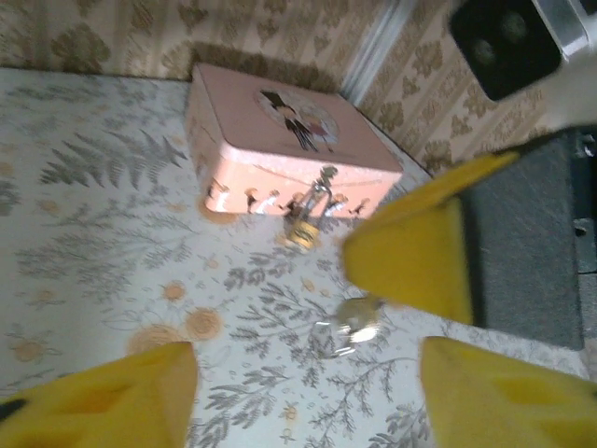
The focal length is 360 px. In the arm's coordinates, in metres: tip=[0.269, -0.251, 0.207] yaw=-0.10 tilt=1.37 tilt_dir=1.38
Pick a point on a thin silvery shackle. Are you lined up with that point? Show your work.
Thin silvery shackle: at (321, 186)
Spot straight below the gripper: below the picture
Gap right in the picture ≈ 0.073 m
Gap up in the picture ≈ 0.301 m
Picture right, in the arm's axes = (cos(yaw), sin(yaw)) = (cos(-0.10), sin(-0.10)) = (0.995, -0.100)
Picture up, in the arm's axes = (-sin(yaw), cos(yaw)) = (0.100, 0.995)
Move = gap right × picture right + gap up × picture up = 0.073 × (0.995, -0.100) + 0.301 × (0.100, 0.995) = (0.103, 0.292) m
New position = tip + move = (0.269, -0.251) + (0.103, 0.292) = (0.372, 0.041) m
Distance to move = √(0.103² + 0.292²) = 0.310 m
Lined up (within 0.02 m)? 0.310 ≥ 0.02, so no
